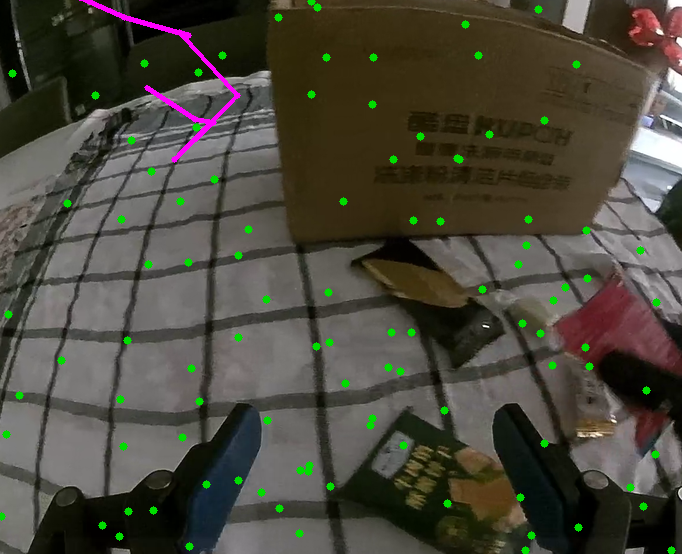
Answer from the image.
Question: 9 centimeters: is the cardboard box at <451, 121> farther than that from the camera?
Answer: Yes

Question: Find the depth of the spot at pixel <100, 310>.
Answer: Close to 20.5 centimeters.

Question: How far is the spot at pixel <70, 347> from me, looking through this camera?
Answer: 18.6 centimeters from the camera.

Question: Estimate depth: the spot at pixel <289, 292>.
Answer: I'd say 20.8 centimeters.

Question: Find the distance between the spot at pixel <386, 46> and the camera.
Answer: Maybe 13.8 centimeters.

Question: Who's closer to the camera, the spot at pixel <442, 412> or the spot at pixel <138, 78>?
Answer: The closer one is the spot at pixel <442, 412>.

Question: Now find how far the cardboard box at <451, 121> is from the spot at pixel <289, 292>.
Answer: Best guess: 13.1 centimeters.

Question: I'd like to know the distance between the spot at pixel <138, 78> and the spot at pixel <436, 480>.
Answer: About 77.7 centimeters.

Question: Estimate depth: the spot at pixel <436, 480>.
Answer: It's 12.5 centimeters away.

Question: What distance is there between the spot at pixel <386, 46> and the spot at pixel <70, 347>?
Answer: About 25.1 centimeters, straight-line.

